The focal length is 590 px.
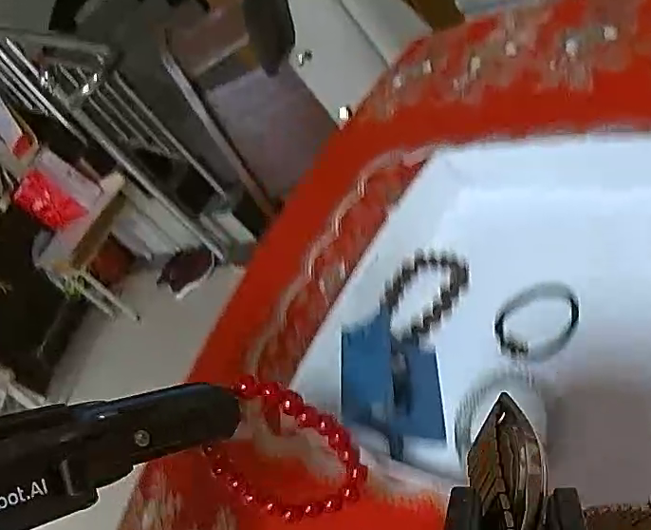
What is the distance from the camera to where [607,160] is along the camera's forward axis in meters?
0.305

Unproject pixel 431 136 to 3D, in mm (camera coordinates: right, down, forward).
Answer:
(86, -110, 487)

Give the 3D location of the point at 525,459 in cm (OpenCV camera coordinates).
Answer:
(4.1, 4.1, 11.2)

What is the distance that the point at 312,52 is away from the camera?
94.7 cm

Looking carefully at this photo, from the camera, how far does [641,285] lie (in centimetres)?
25.8

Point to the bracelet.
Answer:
(297,453)

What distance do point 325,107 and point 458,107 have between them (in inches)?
21.40

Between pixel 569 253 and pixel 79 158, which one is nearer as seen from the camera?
pixel 569 253

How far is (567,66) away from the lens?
1.437 ft

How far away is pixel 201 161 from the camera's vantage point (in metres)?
2.394

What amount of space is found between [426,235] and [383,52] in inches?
23.25

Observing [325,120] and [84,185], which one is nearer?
[325,120]

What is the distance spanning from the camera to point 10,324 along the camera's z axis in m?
3.014

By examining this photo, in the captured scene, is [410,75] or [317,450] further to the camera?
[410,75]

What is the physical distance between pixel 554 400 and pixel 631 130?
0.668 ft

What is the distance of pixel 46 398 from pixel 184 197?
1.493 meters

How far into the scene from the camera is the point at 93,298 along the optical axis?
2.926m

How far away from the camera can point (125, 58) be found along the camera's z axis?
2094 mm

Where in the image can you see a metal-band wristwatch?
[511,472]
